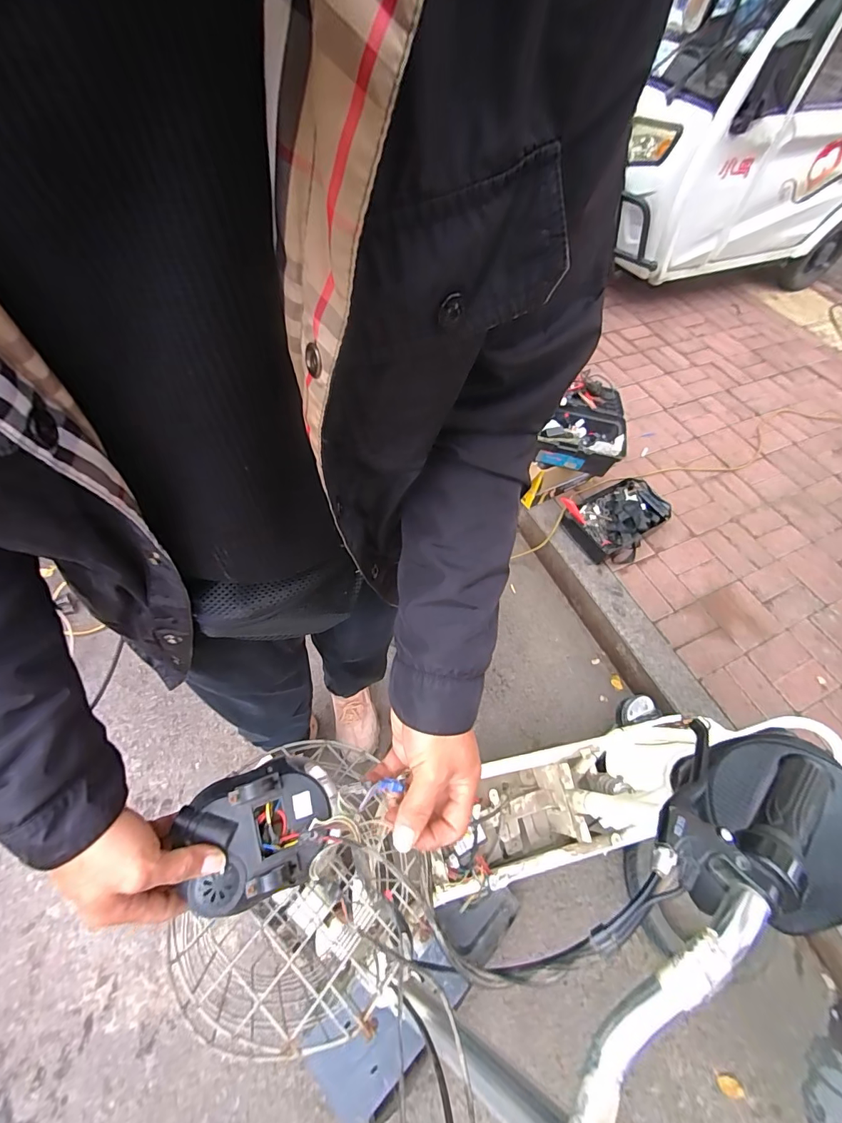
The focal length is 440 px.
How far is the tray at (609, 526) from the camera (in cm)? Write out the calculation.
Opposite edges: (562, 519), (670, 519)
Physical size ≈ 37.3 cm
Size in pixels = 670 - 562 = 108 px
Distance = focal length * physical size / size in pixels = 440 * 37.3 / 108 = 152.0 cm
